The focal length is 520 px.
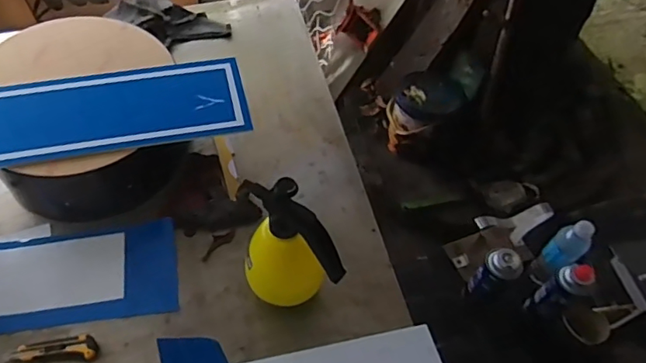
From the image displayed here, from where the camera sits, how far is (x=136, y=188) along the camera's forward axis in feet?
3.237

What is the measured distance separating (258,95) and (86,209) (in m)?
0.495

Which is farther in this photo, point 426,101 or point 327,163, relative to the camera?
point 426,101

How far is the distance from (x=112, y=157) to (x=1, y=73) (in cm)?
32.0

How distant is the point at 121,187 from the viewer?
965mm

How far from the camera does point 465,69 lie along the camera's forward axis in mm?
1795

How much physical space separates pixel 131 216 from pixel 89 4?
4.397 ft

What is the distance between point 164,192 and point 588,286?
32.62 inches

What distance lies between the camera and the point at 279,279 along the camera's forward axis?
0.863m

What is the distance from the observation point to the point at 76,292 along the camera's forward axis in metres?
0.912

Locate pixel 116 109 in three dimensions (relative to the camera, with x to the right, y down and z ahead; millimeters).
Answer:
(-409, -141, 991)

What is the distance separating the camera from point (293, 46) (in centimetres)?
134.6

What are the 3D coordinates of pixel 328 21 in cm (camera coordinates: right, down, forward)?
(0.7, -58.9, 199.8)

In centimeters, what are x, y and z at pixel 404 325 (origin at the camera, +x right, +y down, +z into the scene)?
(14.1, 25.8, 93.0)

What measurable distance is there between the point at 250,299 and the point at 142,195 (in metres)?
0.302

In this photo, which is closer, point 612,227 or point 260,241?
point 260,241

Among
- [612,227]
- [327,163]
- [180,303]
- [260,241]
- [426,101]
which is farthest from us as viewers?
[426,101]

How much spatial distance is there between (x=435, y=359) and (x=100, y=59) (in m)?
0.847

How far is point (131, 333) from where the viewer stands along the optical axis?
0.876 meters

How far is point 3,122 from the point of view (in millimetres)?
963

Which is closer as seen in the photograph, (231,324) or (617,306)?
(231,324)

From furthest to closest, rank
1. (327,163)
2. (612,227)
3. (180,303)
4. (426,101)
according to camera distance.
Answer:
(426,101) > (612,227) > (327,163) > (180,303)

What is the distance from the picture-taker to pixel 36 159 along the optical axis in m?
0.901
